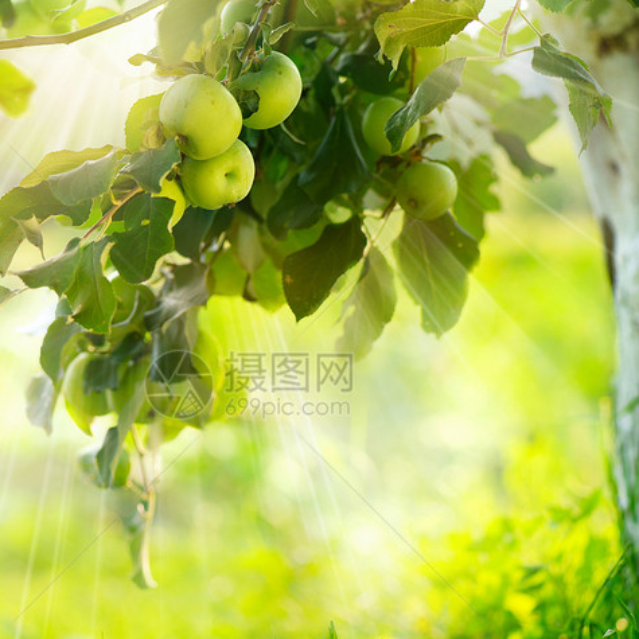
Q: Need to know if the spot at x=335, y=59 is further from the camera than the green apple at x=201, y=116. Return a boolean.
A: true
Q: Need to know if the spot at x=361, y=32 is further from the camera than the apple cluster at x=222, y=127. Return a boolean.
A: true
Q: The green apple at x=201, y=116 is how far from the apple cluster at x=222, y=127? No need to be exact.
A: 2 cm
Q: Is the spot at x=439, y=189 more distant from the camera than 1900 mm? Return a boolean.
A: false
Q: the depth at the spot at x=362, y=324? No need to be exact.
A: 101 cm
